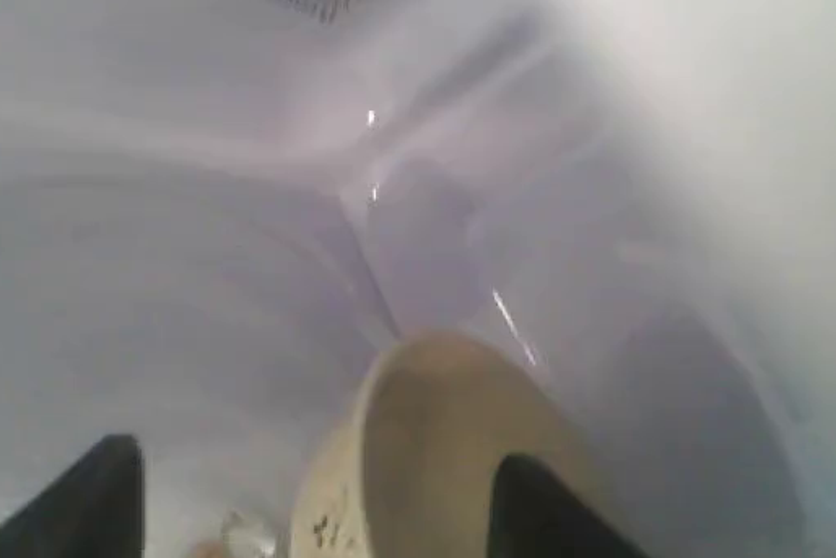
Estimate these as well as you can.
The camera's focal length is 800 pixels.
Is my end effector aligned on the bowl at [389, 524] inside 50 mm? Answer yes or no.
No
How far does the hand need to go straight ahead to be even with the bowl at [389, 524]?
9.9 cm
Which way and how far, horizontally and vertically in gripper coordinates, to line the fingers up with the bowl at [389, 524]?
Right by 2.1 cm; down by 7.7 cm
